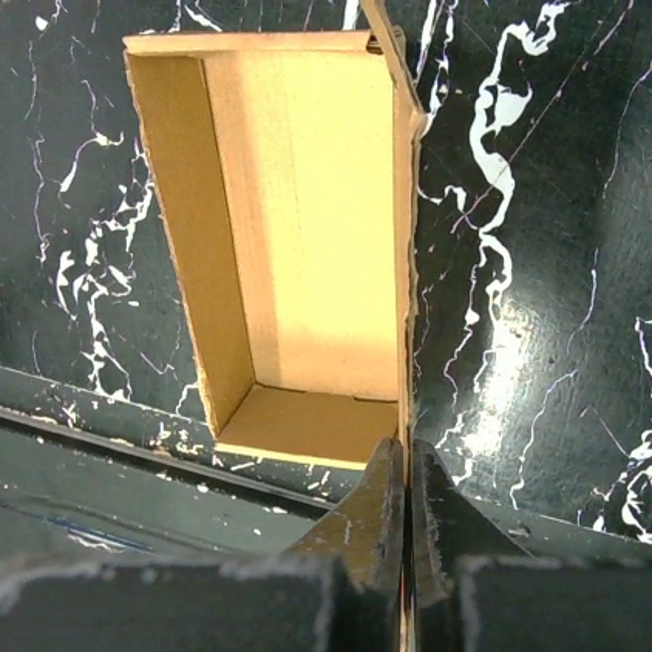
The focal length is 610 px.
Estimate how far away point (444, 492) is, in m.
0.105
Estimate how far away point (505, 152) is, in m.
0.276
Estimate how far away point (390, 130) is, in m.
0.257
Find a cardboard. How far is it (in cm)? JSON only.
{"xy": [281, 135], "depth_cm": 26.1}
